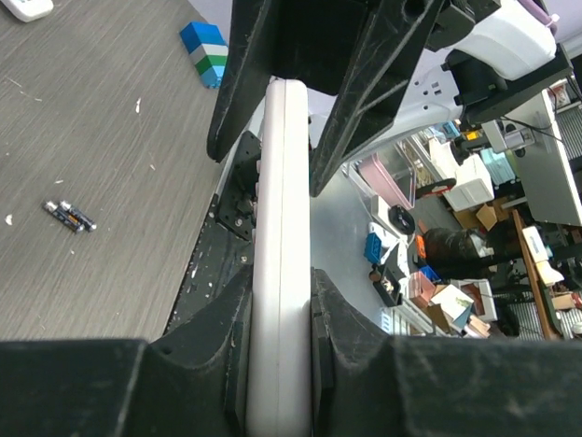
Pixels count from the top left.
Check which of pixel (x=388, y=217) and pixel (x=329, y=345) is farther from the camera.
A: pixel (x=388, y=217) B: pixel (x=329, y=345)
A
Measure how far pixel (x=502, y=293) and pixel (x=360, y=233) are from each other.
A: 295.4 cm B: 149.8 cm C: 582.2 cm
A
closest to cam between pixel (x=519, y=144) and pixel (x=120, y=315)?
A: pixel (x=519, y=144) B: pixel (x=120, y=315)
B
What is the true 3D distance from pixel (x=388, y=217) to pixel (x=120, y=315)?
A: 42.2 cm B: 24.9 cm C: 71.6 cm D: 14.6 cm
C
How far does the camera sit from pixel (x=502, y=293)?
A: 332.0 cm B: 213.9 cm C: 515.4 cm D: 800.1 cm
A
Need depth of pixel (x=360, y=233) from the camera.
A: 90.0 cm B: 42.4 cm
A
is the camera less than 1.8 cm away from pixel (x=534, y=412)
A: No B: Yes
A
